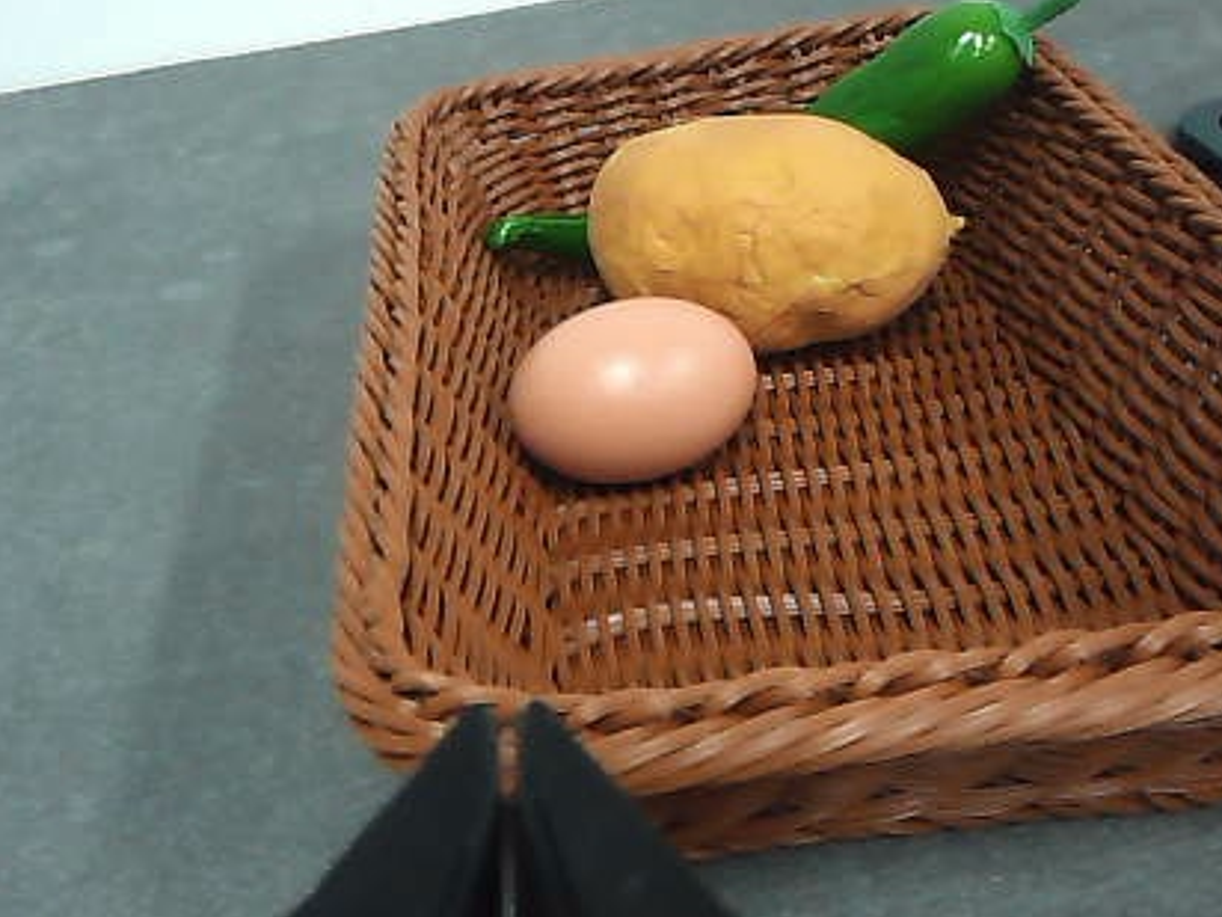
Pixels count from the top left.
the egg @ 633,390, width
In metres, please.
around 0.059 metres
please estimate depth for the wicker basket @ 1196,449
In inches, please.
around 10.9 inches
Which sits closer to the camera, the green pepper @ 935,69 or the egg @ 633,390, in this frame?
the egg
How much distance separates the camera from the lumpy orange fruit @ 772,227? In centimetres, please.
around 33.4 centimetres
